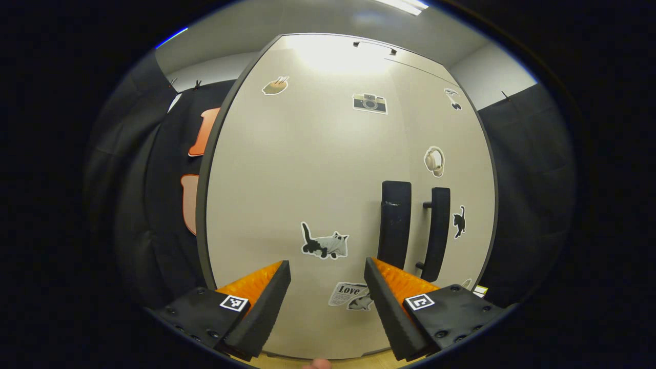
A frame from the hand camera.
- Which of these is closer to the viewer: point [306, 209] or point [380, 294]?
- point [380, 294]
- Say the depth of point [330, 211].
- about 0.181 metres
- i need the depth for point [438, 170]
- about 0.200 metres
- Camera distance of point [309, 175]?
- about 0.185 metres
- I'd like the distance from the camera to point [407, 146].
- about 0.201 metres
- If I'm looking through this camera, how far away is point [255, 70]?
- about 0.201 metres
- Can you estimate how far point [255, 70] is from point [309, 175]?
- about 0.249 metres
